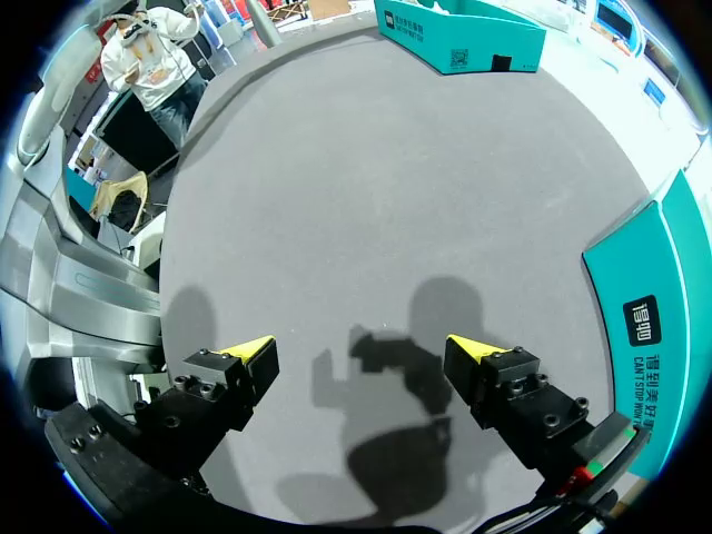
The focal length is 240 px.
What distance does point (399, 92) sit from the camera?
0.34m

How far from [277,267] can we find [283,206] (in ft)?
0.28

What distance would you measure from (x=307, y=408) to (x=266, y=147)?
0.39 m

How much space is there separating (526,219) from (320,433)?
33.5 centimetres

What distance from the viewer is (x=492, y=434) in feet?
0.53

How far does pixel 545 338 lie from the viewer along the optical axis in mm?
183

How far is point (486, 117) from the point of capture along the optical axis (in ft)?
0.95

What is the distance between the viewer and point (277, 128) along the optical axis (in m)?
0.36

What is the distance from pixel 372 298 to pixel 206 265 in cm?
24.3

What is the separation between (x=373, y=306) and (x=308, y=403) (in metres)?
0.13

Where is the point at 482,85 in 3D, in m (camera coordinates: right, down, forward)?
(0.233, -0.328, 0.321)

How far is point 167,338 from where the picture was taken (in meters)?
0.26

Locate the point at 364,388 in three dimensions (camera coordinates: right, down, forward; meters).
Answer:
(0.003, 0.131, 0.206)

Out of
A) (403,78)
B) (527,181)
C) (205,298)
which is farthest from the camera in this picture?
(403,78)

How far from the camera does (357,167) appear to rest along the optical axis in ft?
0.96

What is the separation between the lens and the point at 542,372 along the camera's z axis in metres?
0.17

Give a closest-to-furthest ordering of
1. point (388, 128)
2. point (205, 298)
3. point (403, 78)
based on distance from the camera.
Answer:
point (205, 298)
point (388, 128)
point (403, 78)

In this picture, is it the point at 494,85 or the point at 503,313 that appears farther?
the point at 494,85

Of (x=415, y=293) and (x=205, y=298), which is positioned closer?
(x=415, y=293)

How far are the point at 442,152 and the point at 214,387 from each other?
325 mm

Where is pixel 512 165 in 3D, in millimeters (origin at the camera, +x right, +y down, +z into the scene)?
(205, -123, 256)

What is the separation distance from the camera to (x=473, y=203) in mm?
249

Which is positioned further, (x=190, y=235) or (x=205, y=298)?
(x=190, y=235)
